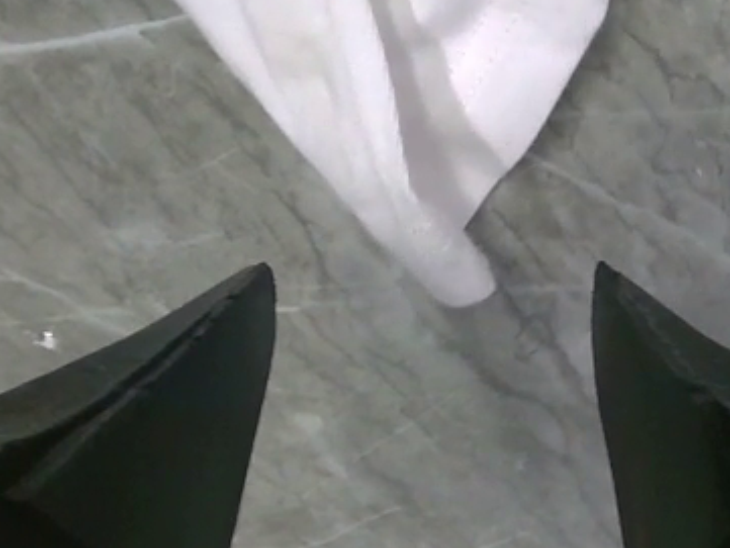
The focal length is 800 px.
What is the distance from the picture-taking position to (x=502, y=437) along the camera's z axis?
20.6cm

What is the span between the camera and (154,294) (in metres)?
0.219

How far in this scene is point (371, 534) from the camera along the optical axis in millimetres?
234

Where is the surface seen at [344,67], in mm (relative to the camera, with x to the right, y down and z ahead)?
(-4, -44, 167)

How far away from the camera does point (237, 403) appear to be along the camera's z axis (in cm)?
13.3

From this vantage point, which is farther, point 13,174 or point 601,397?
point 13,174

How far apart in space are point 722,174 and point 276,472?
0.146 metres

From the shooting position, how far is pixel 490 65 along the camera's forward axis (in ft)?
0.538

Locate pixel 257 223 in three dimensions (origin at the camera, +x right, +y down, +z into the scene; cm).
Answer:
(-2.6, -1.3, 20.0)

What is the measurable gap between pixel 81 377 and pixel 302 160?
3.87 inches

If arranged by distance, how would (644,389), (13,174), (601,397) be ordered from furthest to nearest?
1. (13,174)
2. (601,397)
3. (644,389)

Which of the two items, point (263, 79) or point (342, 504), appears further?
point (342, 504)

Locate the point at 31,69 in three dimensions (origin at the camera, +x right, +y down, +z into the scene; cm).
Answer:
(-8.1, -5.0, 19.9)

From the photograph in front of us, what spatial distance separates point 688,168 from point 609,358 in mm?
55

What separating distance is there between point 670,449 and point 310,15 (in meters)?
0.118

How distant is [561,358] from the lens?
0.191 meters

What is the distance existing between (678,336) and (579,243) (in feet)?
0.239

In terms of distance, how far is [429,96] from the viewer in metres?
0.170

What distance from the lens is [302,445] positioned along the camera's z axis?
0.746ft

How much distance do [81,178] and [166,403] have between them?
0.406ft

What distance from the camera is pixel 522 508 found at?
214 mm

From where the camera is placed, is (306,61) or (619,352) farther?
(306,61)

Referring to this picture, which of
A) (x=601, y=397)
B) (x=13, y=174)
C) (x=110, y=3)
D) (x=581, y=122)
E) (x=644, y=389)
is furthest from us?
(x=13, y=174)
